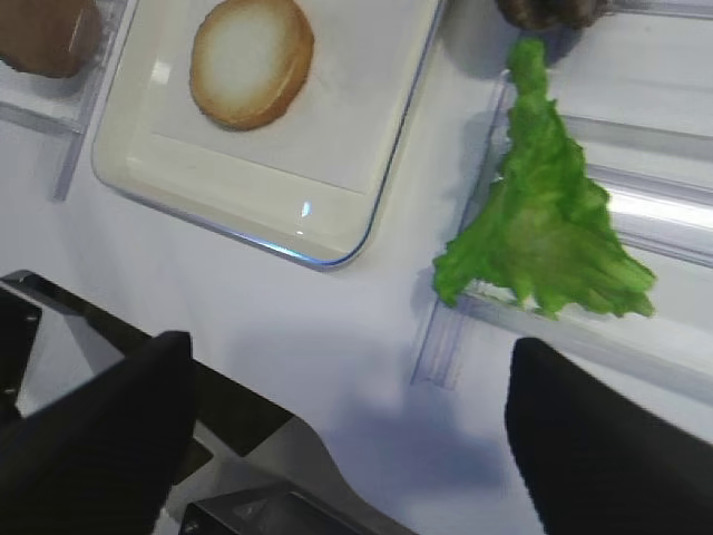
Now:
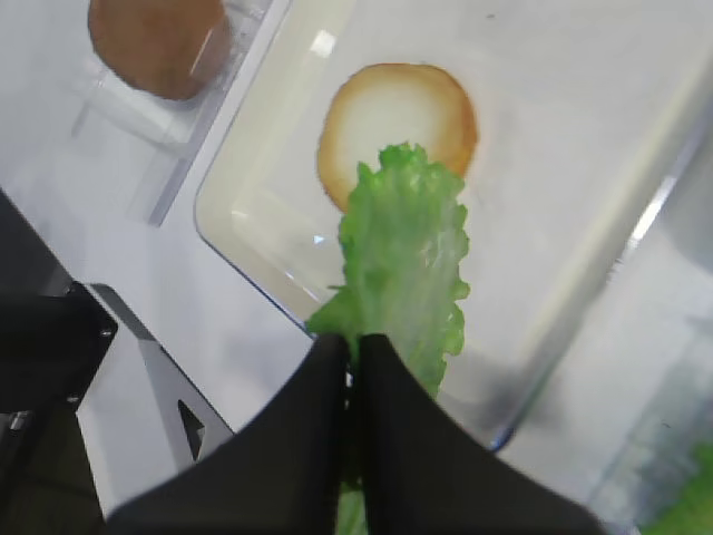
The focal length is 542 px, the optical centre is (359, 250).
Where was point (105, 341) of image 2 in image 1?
[31, 327]
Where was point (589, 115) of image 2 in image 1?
out of view
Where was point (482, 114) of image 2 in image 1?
[316, 19]
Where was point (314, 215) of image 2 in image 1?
[200, 140]
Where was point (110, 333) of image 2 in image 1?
[36, 318]
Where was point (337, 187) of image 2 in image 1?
[211, 104]
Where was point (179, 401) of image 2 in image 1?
hidden
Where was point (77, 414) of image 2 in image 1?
[17, 404]
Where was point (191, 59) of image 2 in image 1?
[67, 39]
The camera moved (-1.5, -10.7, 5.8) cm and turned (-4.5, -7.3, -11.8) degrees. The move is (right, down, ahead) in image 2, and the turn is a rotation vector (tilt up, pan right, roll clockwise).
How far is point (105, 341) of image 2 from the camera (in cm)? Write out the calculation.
Match in image 1: (31, 327)
Lens distortion: small
Corrected for the turn = (31, 327) rotated by (4.5, 7.3, 11.8) degrees = (116, 224)
Disparity in y = 224 - 341 = -117 px
Pixels from centre = 224 - 250 = -26 px
Depth = (focal length · move down - pixels from centre · move ahead) / disparity = (542 · (-10.7) - (-26) · 5.8) / (-117) = (-5799.4 - (-150.8)) / (-117) = -5648.6 / (-117) = 48.3 cm
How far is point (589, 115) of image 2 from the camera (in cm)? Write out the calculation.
Match in image 1: out of view, so can't triangulate
Depth ≈ 26.2 cm
